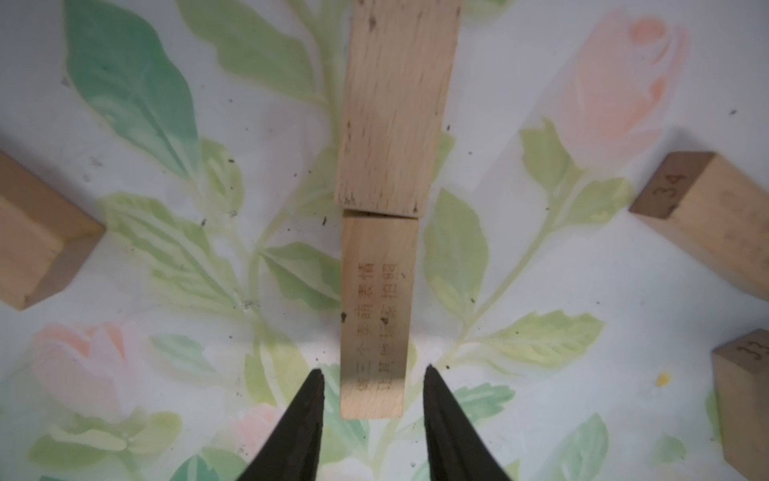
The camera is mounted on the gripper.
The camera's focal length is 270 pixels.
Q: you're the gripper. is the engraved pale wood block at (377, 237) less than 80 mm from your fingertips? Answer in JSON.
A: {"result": true}
